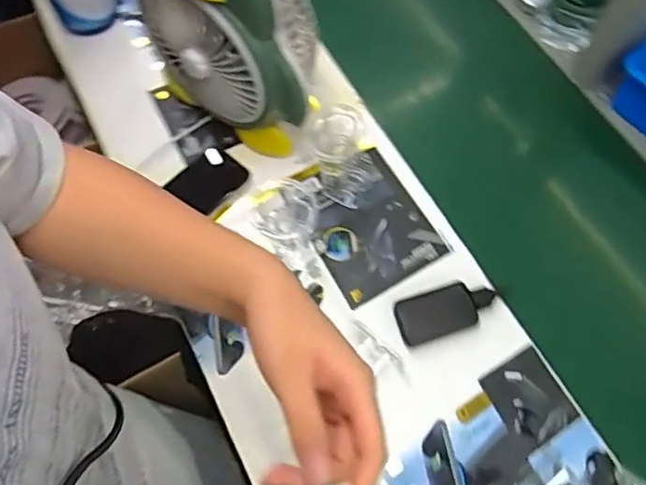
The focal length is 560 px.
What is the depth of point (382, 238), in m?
0.708
